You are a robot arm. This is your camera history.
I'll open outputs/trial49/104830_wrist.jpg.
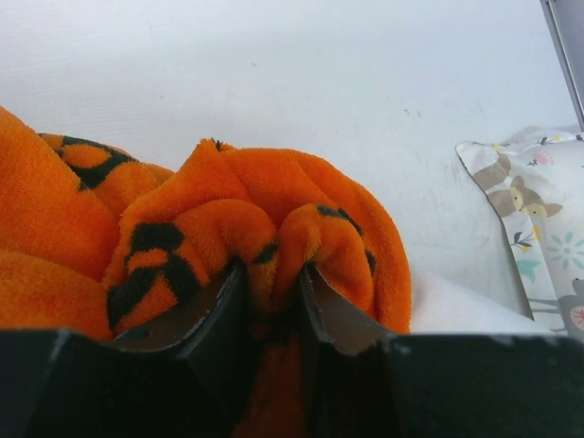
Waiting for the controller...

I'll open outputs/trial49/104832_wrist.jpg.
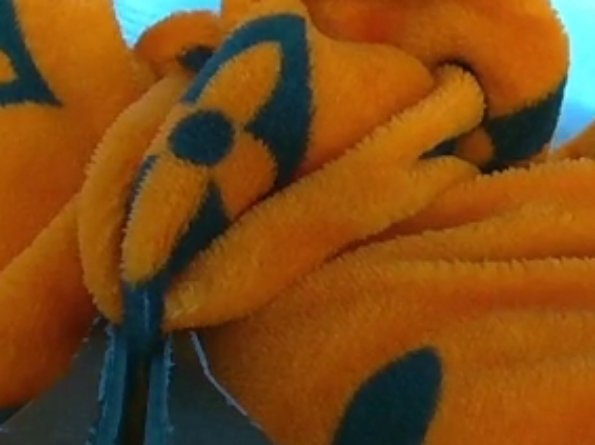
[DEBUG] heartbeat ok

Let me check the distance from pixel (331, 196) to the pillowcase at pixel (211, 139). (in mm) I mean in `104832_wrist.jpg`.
24 mm
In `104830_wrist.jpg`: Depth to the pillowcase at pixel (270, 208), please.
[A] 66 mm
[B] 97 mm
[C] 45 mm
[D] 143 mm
D
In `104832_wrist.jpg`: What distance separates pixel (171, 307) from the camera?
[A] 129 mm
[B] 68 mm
A
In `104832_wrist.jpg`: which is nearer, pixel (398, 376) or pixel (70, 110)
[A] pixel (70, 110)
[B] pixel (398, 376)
B
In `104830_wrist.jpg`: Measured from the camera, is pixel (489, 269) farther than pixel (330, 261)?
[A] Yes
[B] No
A
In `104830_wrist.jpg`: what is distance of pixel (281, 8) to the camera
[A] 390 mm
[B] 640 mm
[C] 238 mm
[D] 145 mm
A
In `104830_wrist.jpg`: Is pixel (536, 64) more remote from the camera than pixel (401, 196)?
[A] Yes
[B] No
A
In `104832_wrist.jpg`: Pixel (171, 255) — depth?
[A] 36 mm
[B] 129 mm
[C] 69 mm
B
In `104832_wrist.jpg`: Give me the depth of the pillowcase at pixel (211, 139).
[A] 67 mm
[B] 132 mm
B
